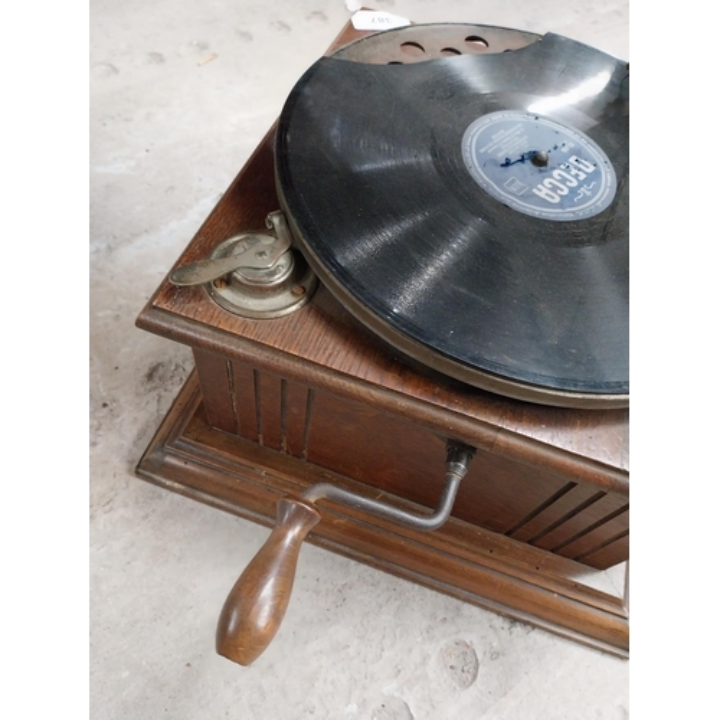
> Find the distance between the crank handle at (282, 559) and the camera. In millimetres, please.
Approximately 501 mm.
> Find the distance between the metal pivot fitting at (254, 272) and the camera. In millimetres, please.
Approximately 531 mm.
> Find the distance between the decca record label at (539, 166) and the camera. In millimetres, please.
Approximately 603 mm.
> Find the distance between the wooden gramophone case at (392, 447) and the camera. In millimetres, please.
Approximately 623 mm.
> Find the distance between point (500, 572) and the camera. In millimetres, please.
Approximately 679 mm.
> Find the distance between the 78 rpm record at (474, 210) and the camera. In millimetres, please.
Approximately 567 mm.
